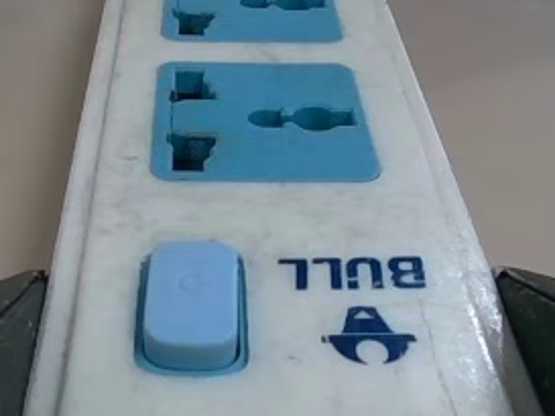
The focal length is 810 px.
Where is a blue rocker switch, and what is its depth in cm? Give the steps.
Pixel: (194, 289)
Endpoints: (139, 307), (242, 307)
Apparent size = 242 - 139 = 103 px
Actual size ≈ 1.1 cm
Distance from the camera = focal length × actual size / apparent size = 810 × 1.1 / 103 = 8.7 cm
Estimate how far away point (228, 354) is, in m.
0.086
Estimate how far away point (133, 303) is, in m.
0.094
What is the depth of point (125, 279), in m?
0.097
